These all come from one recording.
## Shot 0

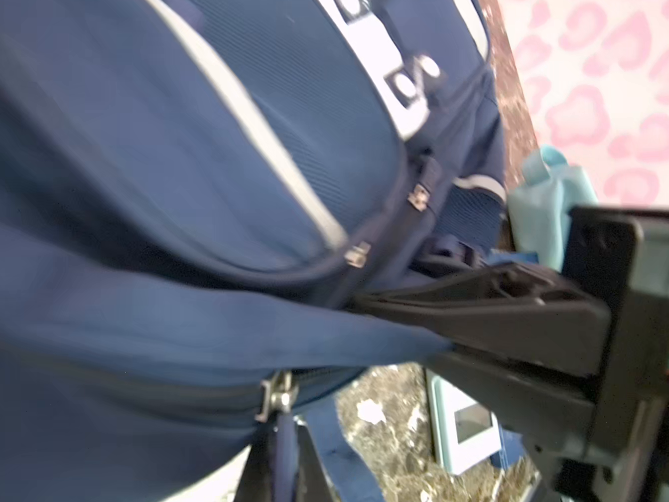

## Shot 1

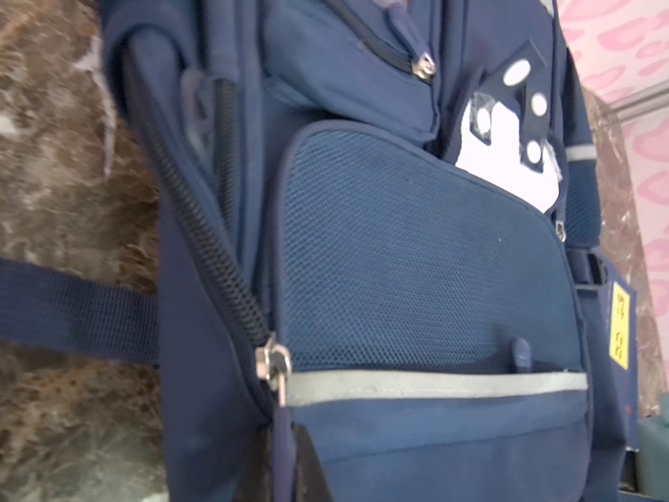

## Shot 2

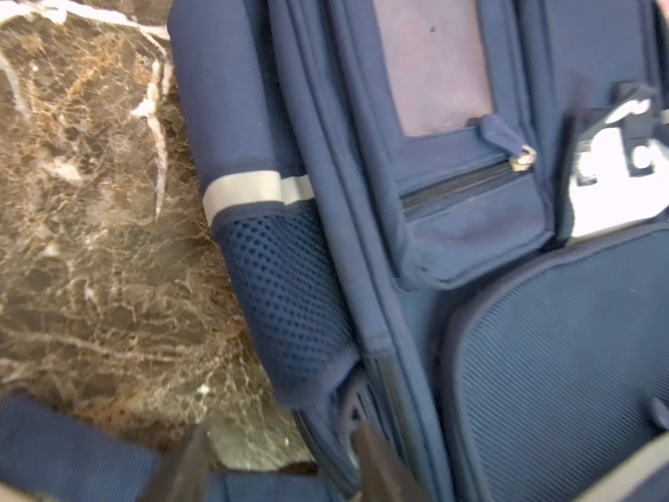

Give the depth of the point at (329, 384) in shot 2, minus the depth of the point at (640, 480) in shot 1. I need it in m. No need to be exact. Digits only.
-0.34

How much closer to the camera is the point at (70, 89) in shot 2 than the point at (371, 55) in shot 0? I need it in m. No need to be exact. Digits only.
0.06

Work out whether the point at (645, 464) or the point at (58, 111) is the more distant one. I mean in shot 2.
point at (645, 464)

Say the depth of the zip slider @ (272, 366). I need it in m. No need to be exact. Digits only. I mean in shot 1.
0.09

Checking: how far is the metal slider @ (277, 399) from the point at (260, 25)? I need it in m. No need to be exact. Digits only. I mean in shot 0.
0.14

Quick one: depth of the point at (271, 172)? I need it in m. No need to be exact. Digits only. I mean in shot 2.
0.12

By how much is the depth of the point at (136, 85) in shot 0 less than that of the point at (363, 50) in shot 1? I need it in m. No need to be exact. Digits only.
0.06

